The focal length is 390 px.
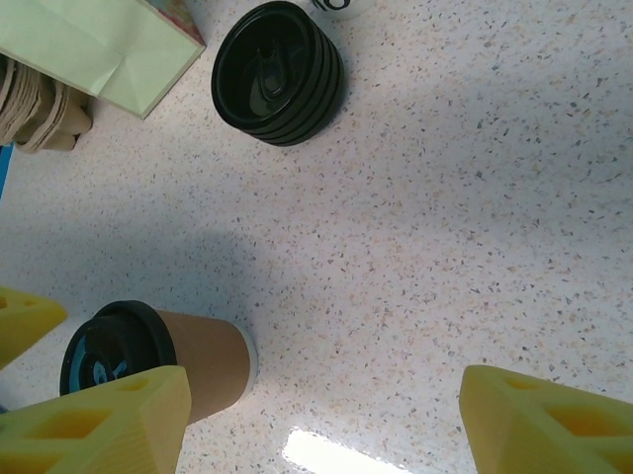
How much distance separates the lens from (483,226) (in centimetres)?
22.2

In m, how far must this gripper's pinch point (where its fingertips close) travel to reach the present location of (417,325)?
0.151

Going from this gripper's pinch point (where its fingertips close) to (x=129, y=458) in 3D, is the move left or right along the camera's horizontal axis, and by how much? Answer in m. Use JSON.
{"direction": "left", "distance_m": 0.034}

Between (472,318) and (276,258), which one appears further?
(276,258)

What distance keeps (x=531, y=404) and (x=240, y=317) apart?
25.8cm

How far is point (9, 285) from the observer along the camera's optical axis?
1.763ft

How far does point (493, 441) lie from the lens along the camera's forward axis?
7.8cm

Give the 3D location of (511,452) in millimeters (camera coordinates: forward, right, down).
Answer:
(71, 36, 39)

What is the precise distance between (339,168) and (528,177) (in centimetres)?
12.3

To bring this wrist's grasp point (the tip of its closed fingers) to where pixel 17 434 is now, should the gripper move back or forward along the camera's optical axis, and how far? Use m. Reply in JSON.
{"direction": "back", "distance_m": 0.032}

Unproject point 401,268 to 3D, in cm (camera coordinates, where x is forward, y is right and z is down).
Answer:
(24.3, 5.2, 1.7)

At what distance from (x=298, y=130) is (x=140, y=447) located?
9.06 inches

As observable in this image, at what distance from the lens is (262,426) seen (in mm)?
277

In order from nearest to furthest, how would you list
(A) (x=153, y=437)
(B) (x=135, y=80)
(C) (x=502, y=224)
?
(A) (x=153, y=437)
(C) (x=502, y=224)
(B) (x=135, y=80)

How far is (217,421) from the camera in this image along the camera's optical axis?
0.982 feet

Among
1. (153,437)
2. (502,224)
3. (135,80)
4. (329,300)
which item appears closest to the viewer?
(153,437)

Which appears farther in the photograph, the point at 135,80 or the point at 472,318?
the point at 135,80

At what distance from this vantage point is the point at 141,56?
369 millimetres

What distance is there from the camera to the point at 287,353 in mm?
277

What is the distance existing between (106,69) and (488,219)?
1.193 feet

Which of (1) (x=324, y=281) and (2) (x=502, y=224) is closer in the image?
(2) (x=502, y=224)

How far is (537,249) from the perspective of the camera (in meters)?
0.205

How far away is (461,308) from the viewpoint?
220 millimetres

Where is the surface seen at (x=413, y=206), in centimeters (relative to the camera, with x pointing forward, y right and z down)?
(24.6, 6.1, -2.2)

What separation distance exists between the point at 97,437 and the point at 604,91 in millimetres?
258

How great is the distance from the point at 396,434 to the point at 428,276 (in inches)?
3.75

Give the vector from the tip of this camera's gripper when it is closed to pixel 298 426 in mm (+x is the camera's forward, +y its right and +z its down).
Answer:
(169, -15, 91)
